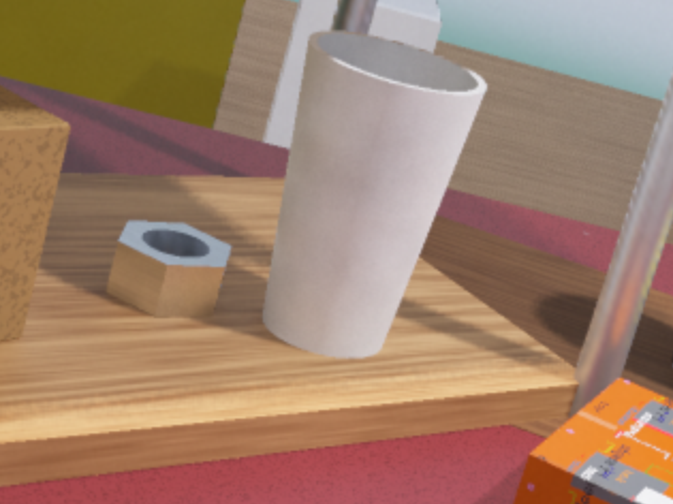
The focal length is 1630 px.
[INFO] the nut at pixel (x=167, y=276) depth value: 59.0 centimetres
[INFO] camera proximity the surface at (x=637, y=197) vs the surface at (x=669, y=263): the surface at (x=637, y=197)
[INFO] the cup at pixel (x=362, y=186) depth: 57.0 centimetres
[INFO] greater camera distance (the surface at (x=131, y=344), the surface at (x=182, y=88)): the surface at (x=182, y=88)
[INFO] Euclidean the surface at (x=182, y=88)–the nut at pixel (x=167, y=276): 232.4 centimetres
[INFO] estimated depth of the surface at (x=377, y=39): 61.1 centimetres
